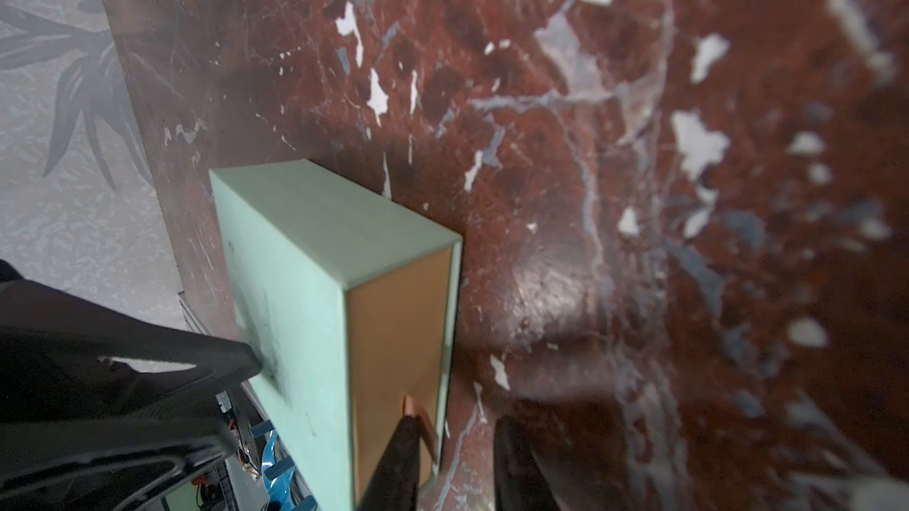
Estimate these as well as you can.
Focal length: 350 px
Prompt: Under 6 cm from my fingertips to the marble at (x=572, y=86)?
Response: Nope.

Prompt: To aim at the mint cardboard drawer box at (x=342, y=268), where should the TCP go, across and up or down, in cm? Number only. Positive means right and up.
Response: -2.4, +4.9

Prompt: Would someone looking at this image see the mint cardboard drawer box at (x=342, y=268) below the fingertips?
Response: Nope.

